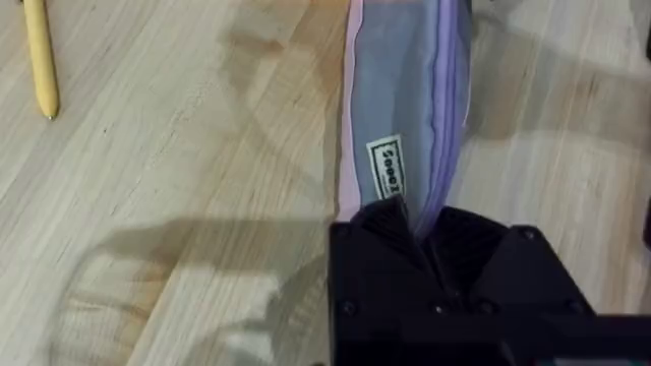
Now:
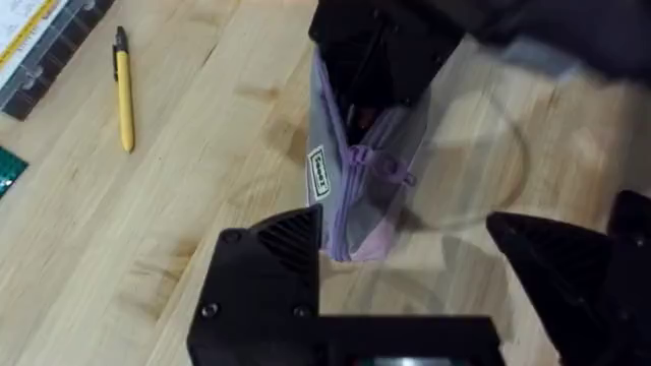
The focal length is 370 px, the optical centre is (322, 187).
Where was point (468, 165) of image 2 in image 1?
[513, 158]
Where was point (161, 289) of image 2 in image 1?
[121, 332]
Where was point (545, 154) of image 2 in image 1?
[587, 149]
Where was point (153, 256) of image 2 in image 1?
[103, 283]
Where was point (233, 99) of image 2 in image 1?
[217, 49]
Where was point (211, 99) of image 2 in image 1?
[182, 45]
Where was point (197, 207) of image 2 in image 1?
[172, 207]
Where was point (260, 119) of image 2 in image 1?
[259, 82]
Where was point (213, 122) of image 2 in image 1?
[188, 81]
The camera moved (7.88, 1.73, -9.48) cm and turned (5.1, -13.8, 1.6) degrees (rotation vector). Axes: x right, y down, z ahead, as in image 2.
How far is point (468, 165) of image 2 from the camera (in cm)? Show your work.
Match in image 1: (513, 158)
Lens distortion: small
Corrected for the turn = (513, 158) rotated by (-5.1, 13.8, -1.6) degrees = (643, 181)
Parallax in x = 643 - 468 = 175 px
Pixels from centre = 643 - 322 = 321 px
Depth = (focal length * move right - pixels from centre * move ahead) / parallax = (370 * 7.88 - 321 * (-9.48)) / 175 = (2915.6 - (-3043.08)) / 175 = 5958.68 / 175 = 34.0 cm
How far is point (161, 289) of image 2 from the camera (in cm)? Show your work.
Match in image 1: (121, 332)
Lens distortion: small
Corrected for the turn = (121, 332) rotated by (-5.1, 13.8, -1.6) degrees = (224, 360)
Parallax in y = 360 - 289 = 71 px
Pixels from centre = 360 - 187 = 173 px
Depth = (focal length * move down - pixels from centre * move ahead) / parallax = (370 * 1.73 - 173 * (-9.48)) / 71 = (640.1 - (-1640.04)) / 71 = 2280.14 / 71 = 32.1 cm
